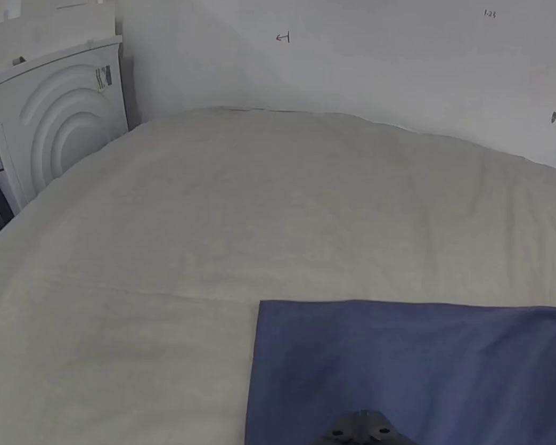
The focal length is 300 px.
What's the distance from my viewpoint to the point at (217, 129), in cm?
80.3 cm

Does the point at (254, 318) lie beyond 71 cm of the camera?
nope

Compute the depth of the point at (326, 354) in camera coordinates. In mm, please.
242 mm

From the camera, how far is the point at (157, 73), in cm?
110.3 cm

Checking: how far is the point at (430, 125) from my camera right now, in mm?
932 mm

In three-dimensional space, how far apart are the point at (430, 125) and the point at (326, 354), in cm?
95.3 cm

